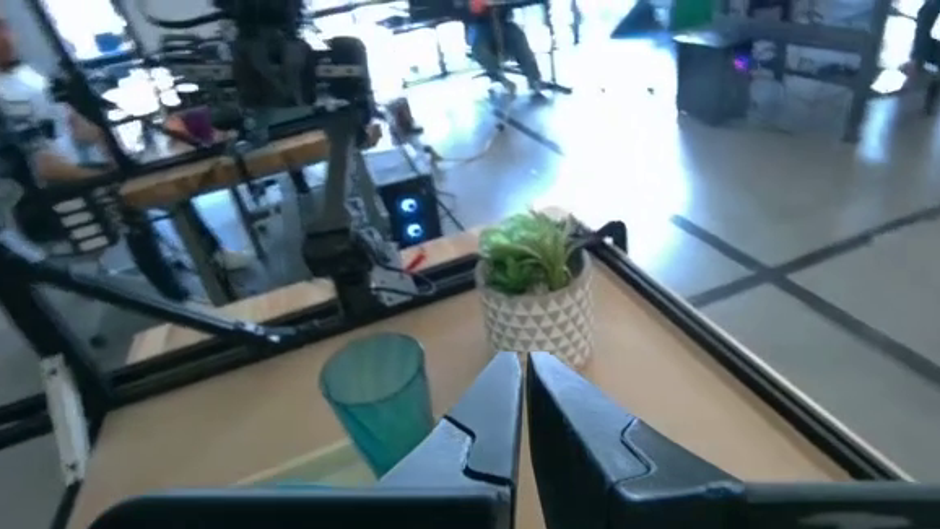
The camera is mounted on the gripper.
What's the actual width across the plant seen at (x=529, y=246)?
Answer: The estimated width of the plant seen at (x=529, y=246) is 10.9 cm.
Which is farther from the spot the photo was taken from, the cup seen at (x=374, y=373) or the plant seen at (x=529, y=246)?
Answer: Comparing how far the cup seen at (x=374, y=373) and the plant seen at (x=529, y=246) are from the camera, the farther is the plant.
